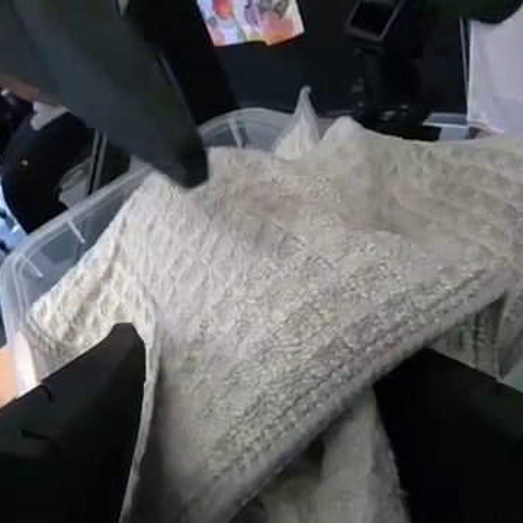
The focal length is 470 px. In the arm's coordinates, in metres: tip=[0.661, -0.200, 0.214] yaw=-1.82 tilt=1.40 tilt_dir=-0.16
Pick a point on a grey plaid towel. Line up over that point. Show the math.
Grey plaid towel: at (320, 291)
Where the gripper would land: (249, 348)
Gap right in the picture ≈ 0.020 m
Gap up in the picture ≈ -0.007 m (measured in the arm's xy plane; from this camera angle, the point appears above the landing spot)
Picture right, in the arm's axes = (cos(yaw), sin(yaw)) = (cos(-1.82), sin(-1.82)) = (-0.247, -0.969)
Picture up, in the arm's axes = (-sin(yaw), cos(yaw)) = (0.969, -0.247)
Move = gap right · picture right + gap up · picture up = 0.020 · (-0.247, -0.969) + (-0.007) · (0.969, -0.247) = (-0.012, -0.018) m
New position = tip + move = (0.661, -0.200) + (-0.012, -0.018) = (0.649, -0.218) m
Length of the move = √((-0.012)² + (-0.018)²) = 0.022 m
Lined up before the move (within 0.02 m)? 0.022 ≥ 0.02, so no
